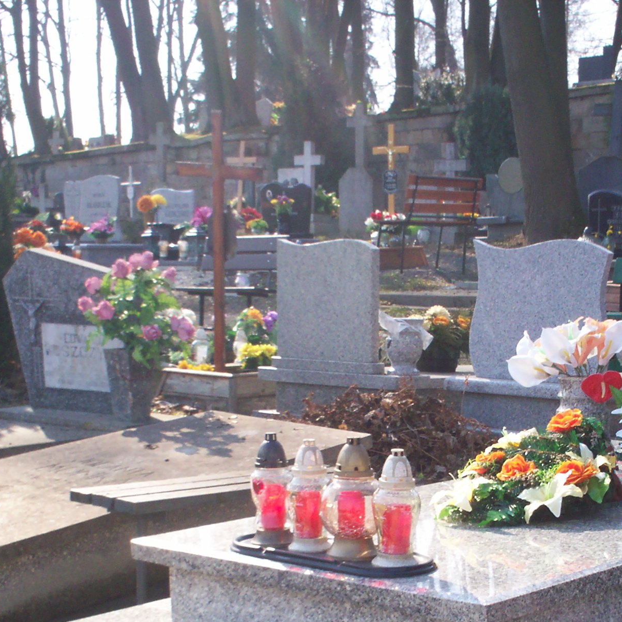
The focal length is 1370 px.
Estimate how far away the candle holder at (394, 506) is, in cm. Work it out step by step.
Opposite edges: (397, 447), (397, 566)
Actual size ≈ 23.1 cm
Apparent size = 566 - 447 = 119 px
Depth = focal length × actual size / apparent size = 1370 × 23.1 / 119 = 265.9 cm
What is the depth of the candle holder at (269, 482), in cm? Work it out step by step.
Opposite edges: (270, 432), (272, 546)
Actual size ≈ 25.3 cm
Apparent size = √((272 - 270)² + (546 - 432)²) = 114 px
Depth = focal length × actual size / apparent size = 1370 × 25.3 / 114 = 304.0 cm
